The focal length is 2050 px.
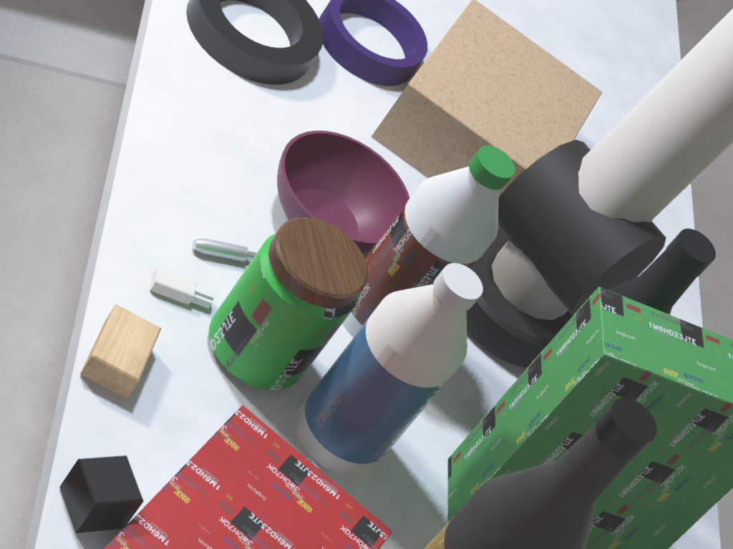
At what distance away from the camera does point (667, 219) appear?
1.823m

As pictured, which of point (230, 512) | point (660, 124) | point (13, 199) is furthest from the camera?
point (13, 199)

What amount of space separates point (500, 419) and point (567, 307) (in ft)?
0.506

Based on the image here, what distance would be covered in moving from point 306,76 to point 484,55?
0.499 feet

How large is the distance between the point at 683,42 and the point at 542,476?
7.918 feet

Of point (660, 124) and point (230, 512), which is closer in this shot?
point (230, 512)

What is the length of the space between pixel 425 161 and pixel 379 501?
1.169 feet

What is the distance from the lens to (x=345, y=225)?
5.261ft

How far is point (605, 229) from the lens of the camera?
4.991ft

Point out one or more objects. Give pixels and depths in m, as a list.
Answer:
- bottle (436, 231): 1.451 m

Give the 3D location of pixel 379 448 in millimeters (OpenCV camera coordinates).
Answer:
(9, 121, 1424)

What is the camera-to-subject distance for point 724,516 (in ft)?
9.102

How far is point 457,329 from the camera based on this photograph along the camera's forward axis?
1358 millimetres

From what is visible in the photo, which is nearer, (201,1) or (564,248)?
(564,248)

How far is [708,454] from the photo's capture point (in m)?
1.391

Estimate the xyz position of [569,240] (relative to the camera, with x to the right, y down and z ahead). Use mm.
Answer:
(151, -25, 1525)

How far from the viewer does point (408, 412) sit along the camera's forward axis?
1394 millimetres

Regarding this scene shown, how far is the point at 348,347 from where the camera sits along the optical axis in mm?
1403
